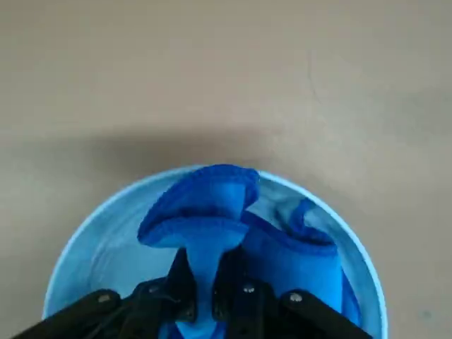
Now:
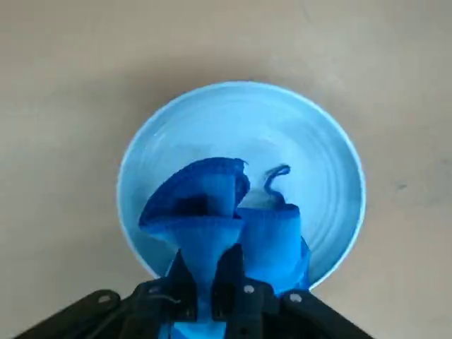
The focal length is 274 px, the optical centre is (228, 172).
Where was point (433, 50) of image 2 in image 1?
out of view
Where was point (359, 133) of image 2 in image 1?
[374, 241]
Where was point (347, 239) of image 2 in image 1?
out of view
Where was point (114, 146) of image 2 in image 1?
[61, 225]
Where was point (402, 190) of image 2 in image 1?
[429, 319]
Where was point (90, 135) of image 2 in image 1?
[31, 208]
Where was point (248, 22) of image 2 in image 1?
[248, 97]
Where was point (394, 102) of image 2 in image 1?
[415, 207]
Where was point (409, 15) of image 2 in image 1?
[431, 113]
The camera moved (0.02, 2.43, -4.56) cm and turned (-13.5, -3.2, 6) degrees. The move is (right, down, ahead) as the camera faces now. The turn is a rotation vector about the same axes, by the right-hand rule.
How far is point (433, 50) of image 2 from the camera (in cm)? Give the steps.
In image 1: out of view, so can't triangulate
Depth ≈ 20.1 cm
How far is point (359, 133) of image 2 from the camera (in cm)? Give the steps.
In image 1: (374, 241)
Lens distortion: small
With the camera's turn undone = (374, 241) rotated by (13.5, 3.2, -6) degrees = (394, 160)
Shift in x = 394 - 359 = 35 px
Pixels from centre = 394 - 228 = 166 px
Depth = (focal length × move right - pixels from centre × move ahead) / shift = (274 × 0.02 - 166 × (-4.56)) / 35 = (5.48 - (-756.96)) / 35 = 762.44 / 35 = 21.8 cm
